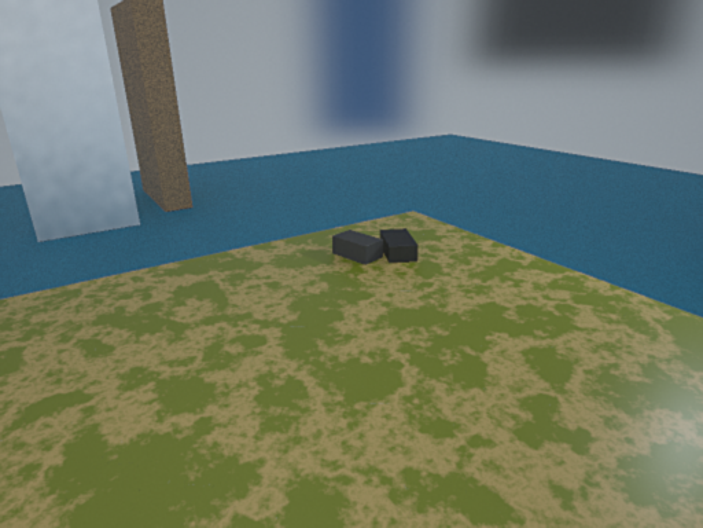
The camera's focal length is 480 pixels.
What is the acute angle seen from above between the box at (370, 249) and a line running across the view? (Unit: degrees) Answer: 43 degrees
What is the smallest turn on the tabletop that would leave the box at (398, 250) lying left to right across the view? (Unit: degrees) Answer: 83 degrees
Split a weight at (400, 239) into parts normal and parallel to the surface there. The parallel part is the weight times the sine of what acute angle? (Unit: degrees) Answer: 2 degrees
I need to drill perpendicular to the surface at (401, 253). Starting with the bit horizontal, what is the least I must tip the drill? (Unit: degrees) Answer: 1 degree
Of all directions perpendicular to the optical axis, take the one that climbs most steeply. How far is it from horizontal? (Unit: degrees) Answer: 67 degrees
